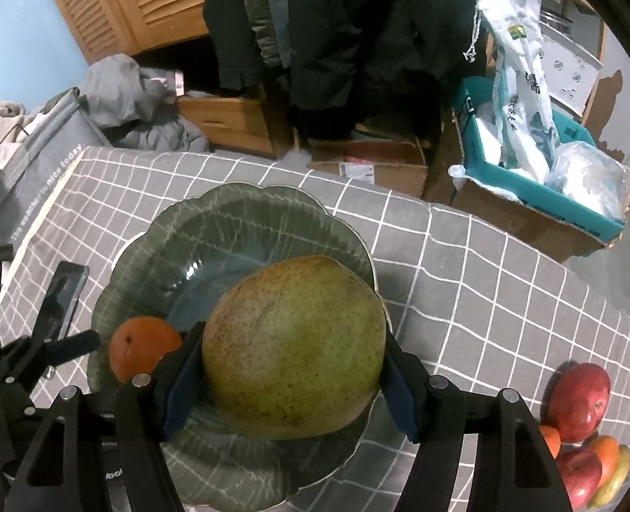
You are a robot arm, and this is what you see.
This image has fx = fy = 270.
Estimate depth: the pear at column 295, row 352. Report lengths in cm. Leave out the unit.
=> 7.4
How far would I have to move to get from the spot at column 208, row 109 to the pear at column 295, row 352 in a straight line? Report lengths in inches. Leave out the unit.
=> 31.9
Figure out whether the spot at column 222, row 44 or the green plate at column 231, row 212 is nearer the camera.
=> green plate at column 231, row 212
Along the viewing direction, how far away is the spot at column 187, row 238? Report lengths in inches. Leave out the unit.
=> 9.6
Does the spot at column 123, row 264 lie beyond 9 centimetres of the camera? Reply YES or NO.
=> YES
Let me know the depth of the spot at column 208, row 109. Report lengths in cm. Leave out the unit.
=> 66.8
